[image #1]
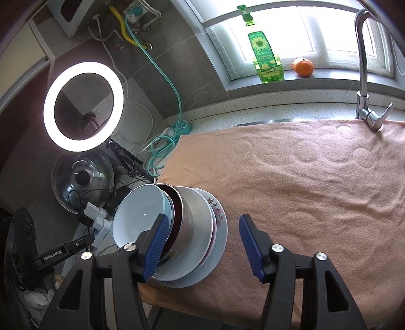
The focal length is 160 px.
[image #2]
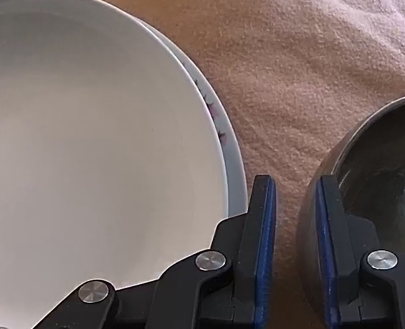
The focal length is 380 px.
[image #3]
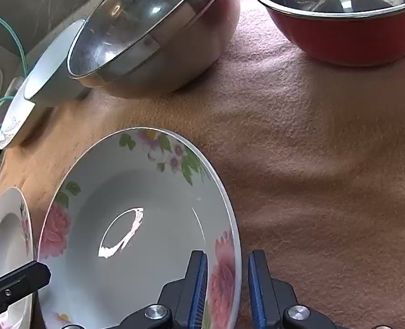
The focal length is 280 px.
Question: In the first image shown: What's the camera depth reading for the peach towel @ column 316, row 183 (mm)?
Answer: Around 224 mm.

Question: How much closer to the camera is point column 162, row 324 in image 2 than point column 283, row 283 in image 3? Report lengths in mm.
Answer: 21 mm.

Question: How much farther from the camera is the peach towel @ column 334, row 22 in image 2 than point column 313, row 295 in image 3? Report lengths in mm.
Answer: 120 mm.

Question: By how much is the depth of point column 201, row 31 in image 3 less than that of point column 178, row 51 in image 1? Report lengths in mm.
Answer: 267 mm.

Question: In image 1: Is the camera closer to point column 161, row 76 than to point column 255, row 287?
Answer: No.

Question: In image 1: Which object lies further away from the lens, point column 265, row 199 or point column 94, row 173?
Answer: Point column 94, row 173.

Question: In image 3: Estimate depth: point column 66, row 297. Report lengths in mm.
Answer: Around 183 mm.

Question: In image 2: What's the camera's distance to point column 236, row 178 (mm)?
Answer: Around 188 mm.

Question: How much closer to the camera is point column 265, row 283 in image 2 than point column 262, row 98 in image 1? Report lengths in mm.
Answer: 385 mm.

